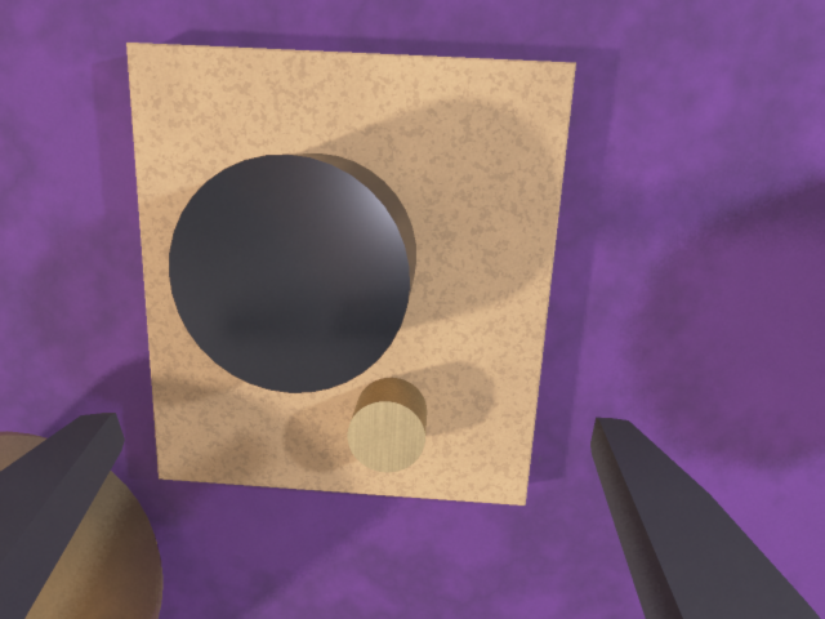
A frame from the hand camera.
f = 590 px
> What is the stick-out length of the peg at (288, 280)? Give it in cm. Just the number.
3.0
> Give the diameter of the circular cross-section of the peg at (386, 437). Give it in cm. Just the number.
1.9
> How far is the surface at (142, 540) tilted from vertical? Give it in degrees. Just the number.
0
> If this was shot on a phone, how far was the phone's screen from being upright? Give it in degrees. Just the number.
74
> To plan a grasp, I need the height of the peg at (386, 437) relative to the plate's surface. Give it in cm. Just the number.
1.5
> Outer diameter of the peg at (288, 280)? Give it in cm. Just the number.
4.9
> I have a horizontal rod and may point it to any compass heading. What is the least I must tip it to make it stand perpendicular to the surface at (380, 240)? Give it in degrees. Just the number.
90
